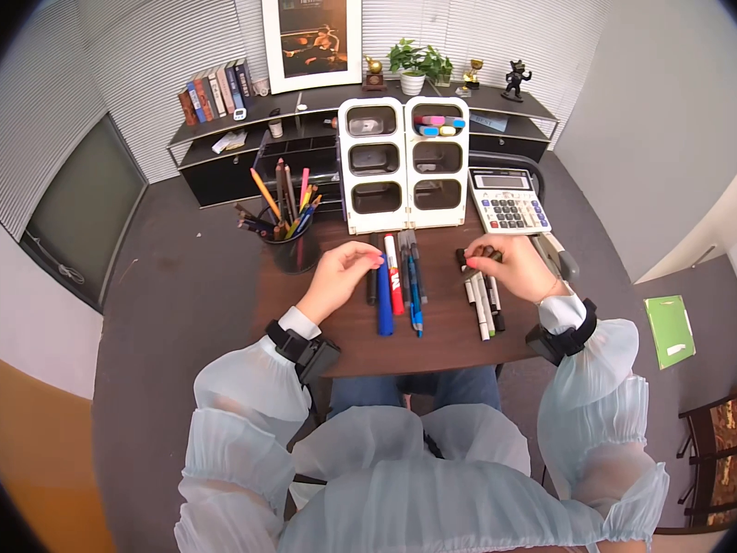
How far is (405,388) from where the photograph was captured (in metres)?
0.812

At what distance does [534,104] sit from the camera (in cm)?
116.2

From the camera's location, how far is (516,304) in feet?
1.394

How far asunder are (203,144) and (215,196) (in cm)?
31.8

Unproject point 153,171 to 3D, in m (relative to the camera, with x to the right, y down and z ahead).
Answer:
(-1.624, -0.772, 1.556)

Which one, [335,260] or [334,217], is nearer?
[335,260]

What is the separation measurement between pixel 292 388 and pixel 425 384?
20.11 inches

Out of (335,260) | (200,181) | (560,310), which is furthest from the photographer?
(200,181)

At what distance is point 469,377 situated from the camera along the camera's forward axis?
58.9 centimetres

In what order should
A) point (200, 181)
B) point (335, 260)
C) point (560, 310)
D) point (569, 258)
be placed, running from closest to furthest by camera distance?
point (560, 310), point (335, 260), point (569, 258), point (200, 181)

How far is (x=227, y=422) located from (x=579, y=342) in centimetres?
42.4

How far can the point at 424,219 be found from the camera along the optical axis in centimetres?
48.7

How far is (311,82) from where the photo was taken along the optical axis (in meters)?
1.194

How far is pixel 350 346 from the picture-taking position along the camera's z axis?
405mm

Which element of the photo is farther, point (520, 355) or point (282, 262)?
point (282, 262)

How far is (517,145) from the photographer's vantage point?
4.207 ft

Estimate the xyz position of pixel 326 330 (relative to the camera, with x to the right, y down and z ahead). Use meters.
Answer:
(-0.064, 0.082, 0.428)

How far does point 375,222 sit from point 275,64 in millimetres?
1263

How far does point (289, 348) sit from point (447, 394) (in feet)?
1.403

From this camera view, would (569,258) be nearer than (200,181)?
Yes

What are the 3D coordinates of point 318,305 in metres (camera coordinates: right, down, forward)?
(-0.063, 0.036, 0.351)

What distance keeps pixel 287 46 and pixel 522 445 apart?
1.786 metres

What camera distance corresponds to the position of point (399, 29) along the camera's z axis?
1.043 m
